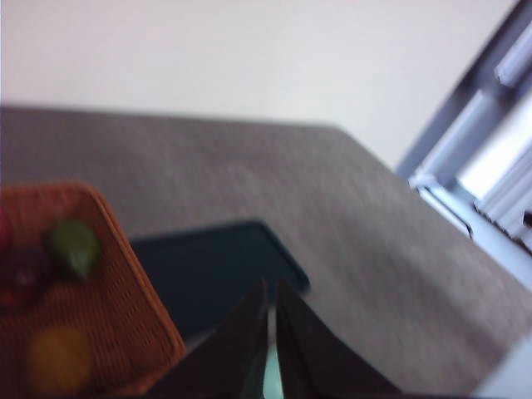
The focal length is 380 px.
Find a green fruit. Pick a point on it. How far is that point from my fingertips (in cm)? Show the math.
Where the fingertips would meet: pixel (275, 290), depth ≈ 12.3 cm
Green fruit: pixel (71, 241), depth ≈ 41.5 cm
Ahead = object depth - fingertip depth = 41.5 - 12.3 = 29.2 cm
Right of the fingertips ≈ -22.1 cm
Down from the fingertips ≈ 1.6 cm
Straight-line distance = √(ahead² + right² + down²) = √(29.2² + (-22.1)² + 1.6²) = 36.7 cm
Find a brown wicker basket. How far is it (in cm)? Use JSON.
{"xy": [135, 340], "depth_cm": 39.7}
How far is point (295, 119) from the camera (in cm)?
112.4
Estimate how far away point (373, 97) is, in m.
1.268
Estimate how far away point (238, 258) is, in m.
0.588
